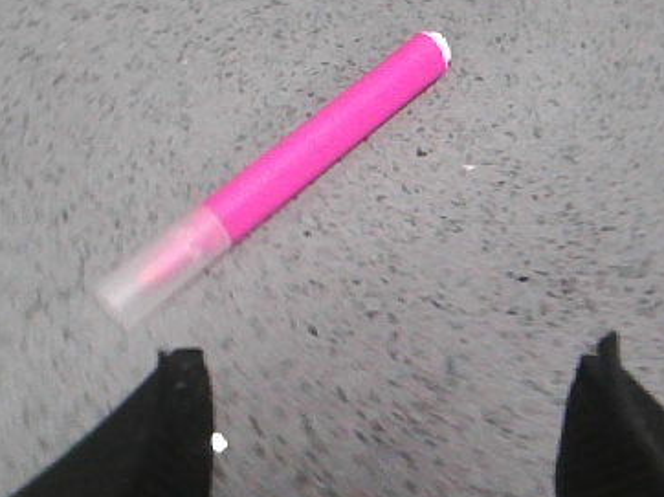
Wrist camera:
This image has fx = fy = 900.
Input: What's the camera's distance to the bright pink pen at 342,125? In mm, please.
Output: Around 266 millimetres
Input: Not the length, the width: how wide is the bright pink pen at 342,125? In mm, please.
Output: Around 14 millimetres
Input: wondering how long the bright pink pen at 342,125 is
In mm, please.
Output: Around 128 millimetres
